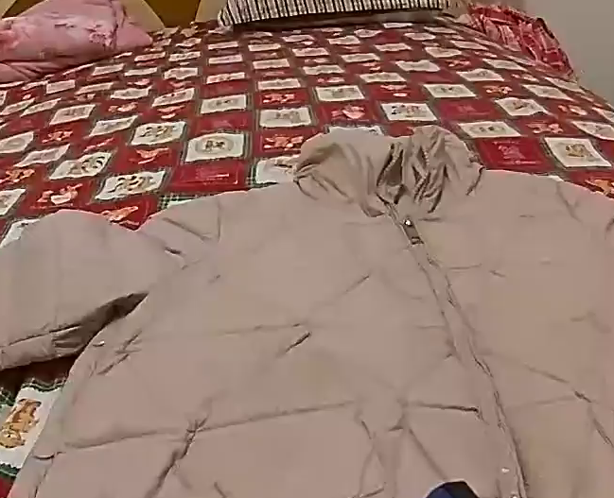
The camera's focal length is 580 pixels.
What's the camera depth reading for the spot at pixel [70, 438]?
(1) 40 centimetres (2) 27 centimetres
2
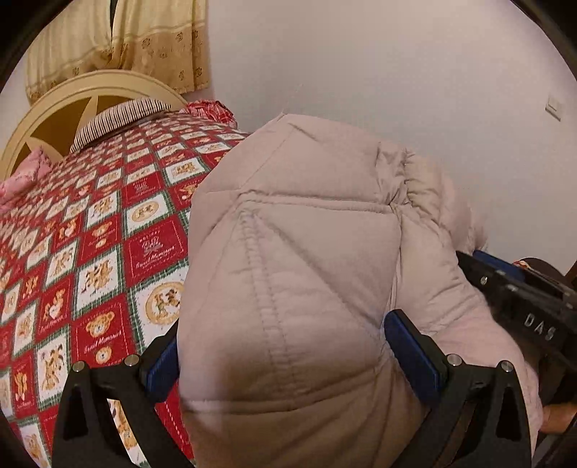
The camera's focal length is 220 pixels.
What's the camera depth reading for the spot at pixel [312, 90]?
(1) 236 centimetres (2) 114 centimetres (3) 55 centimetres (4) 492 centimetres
2
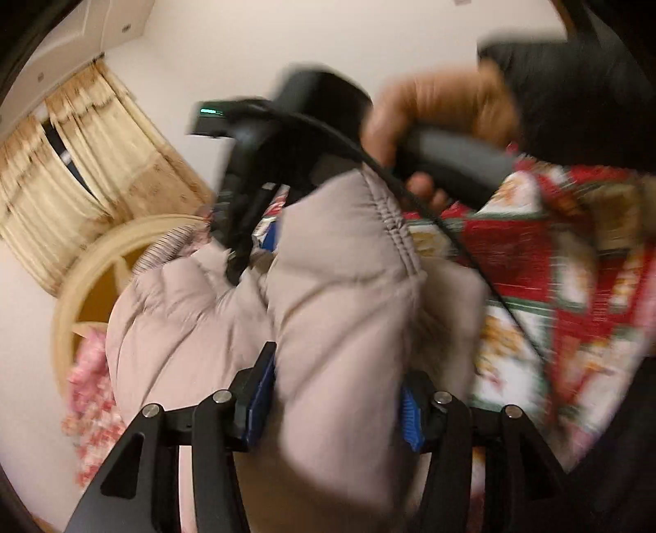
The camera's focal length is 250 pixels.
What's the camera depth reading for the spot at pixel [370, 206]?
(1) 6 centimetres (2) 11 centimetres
2
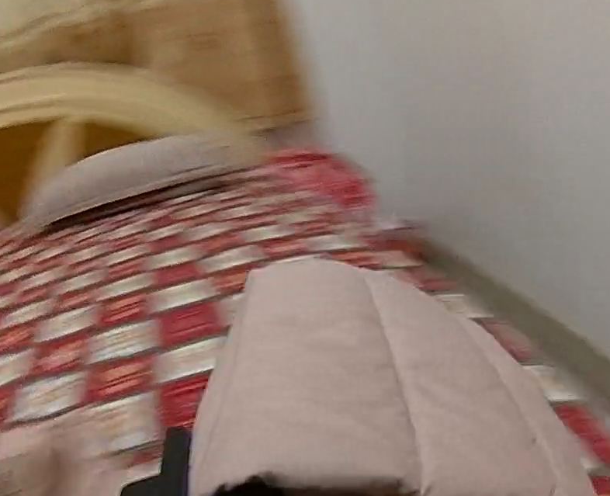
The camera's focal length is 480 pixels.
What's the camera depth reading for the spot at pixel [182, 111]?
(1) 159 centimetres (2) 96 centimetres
1
